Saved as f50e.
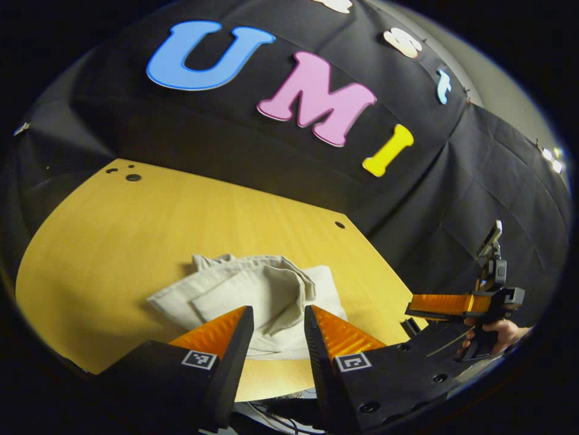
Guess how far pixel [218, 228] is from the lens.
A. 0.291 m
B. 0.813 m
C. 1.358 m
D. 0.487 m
D. 0.487 m
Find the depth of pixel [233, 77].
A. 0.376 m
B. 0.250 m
A. 0.376 m
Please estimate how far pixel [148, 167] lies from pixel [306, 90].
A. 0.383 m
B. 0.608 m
B. 0.608 m
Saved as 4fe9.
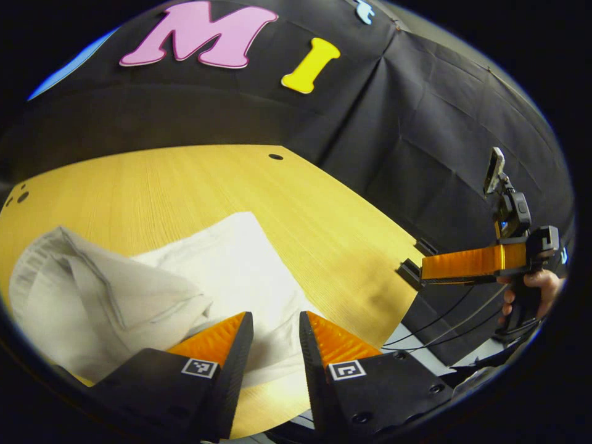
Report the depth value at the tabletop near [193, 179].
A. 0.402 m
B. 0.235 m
A. 0.402 m
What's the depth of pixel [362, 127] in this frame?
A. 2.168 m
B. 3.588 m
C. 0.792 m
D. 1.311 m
C. 0.792 m
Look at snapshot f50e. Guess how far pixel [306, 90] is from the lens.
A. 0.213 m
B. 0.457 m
B. 0.457 m
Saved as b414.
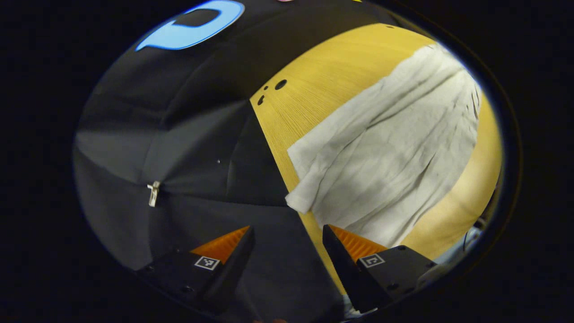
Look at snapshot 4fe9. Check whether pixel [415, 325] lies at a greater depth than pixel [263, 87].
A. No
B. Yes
B. Yes
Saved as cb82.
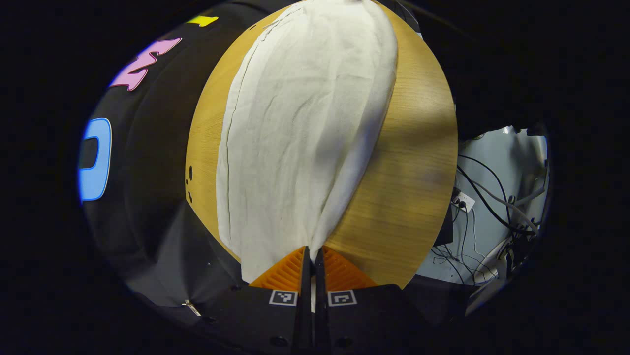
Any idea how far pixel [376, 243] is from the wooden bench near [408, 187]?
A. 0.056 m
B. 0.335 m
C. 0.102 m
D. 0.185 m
A. 0.056 m
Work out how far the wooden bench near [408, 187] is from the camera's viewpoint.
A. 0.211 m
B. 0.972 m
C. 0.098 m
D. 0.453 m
C. 0.098 m
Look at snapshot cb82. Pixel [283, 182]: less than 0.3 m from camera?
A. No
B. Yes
B. Yes
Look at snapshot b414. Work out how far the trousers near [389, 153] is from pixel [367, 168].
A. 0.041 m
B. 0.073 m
A. 0.041 m
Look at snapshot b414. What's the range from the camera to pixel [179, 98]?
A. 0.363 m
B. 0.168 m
A. 0.363 m
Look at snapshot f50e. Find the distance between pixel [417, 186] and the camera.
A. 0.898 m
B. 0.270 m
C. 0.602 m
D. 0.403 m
A. 0.898 m
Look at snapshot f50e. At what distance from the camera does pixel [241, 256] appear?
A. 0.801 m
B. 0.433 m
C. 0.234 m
B. 0.433 m
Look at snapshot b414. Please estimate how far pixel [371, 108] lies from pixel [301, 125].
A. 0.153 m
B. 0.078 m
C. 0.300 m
A. 0.153 m
